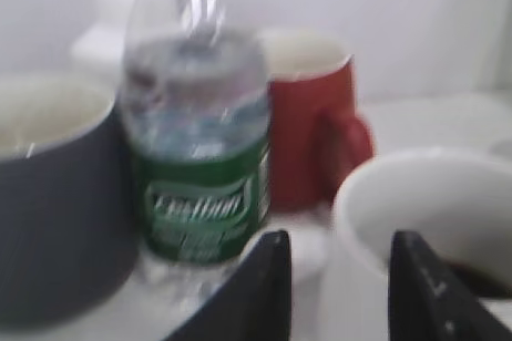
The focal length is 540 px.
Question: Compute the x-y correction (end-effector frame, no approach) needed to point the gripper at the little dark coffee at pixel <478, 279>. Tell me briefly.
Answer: Just 5.6 centimetres to the right and 6.2 centimetres down.

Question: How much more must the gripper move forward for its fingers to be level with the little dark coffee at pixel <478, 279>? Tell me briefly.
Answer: Approx. 7.9 centimetres.

